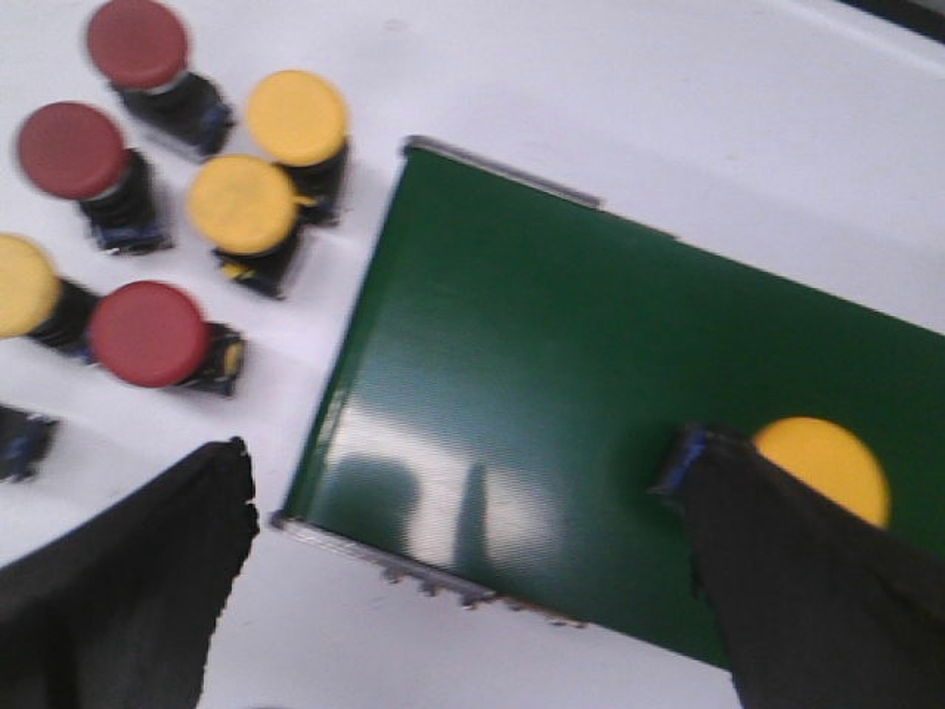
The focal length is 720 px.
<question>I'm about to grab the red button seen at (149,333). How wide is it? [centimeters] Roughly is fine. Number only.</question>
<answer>4</answer>
